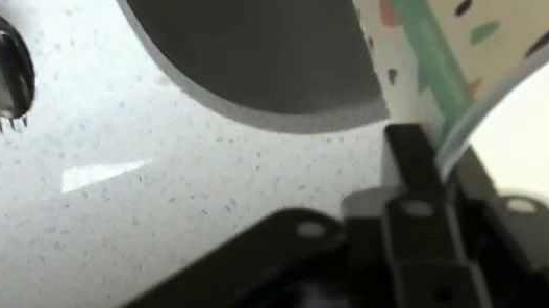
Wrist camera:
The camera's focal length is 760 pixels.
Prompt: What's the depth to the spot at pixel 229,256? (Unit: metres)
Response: Approximately 0.11 m.

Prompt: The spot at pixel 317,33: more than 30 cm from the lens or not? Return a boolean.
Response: True

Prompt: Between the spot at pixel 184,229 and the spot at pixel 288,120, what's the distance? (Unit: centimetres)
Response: Approximately 9 cm.

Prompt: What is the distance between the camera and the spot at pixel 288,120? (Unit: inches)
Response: Approximately 16 in.

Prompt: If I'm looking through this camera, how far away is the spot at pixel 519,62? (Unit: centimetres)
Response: Approximately 14 cm.

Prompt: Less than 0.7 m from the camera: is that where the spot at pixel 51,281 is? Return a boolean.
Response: True

